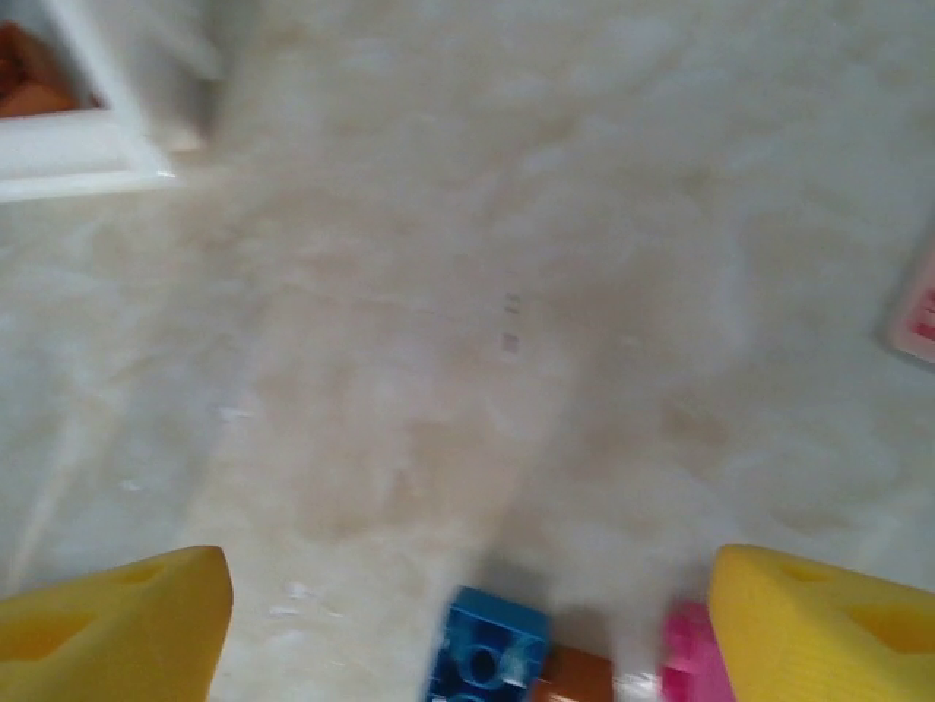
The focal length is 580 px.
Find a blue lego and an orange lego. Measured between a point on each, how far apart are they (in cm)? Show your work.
Blue lego: at (490, 658), depth ≈ 17.9 cm
Orange lego: at (577, 676), depth ≈ 17.8 cm
Offset across the image ≈ 2.8 cm
Depth offset = 17.9 - 17.8 = 0.1 cm
Total distance = √(offset across the image² + depth offset²) = √(2.8² + 0.1²) = 2.8 cm
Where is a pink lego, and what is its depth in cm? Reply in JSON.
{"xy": [687, 658], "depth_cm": 16.9}
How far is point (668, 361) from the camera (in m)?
0.192
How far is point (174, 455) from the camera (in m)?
0.227
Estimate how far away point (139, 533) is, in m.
0.228
